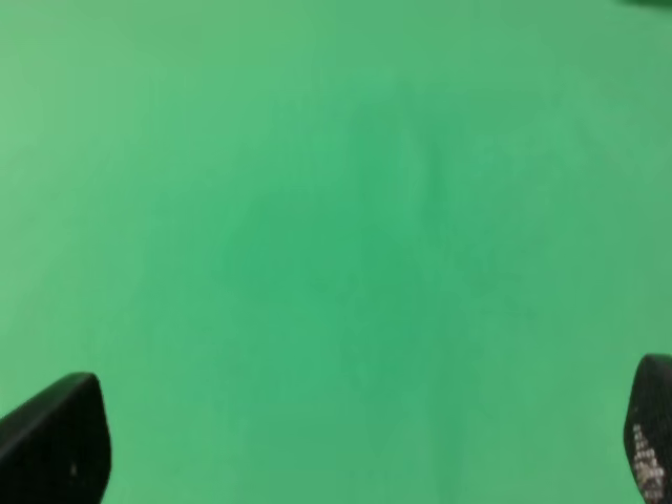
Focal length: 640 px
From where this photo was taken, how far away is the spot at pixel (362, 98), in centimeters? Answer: About 46cm.
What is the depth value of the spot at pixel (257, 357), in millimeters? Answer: About 362mm.
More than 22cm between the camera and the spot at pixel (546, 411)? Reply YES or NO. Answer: YES.
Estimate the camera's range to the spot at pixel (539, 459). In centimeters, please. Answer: About 34cm.
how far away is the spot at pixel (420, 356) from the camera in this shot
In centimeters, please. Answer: About 37cm.
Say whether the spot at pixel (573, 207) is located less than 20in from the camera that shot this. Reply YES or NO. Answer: YES.
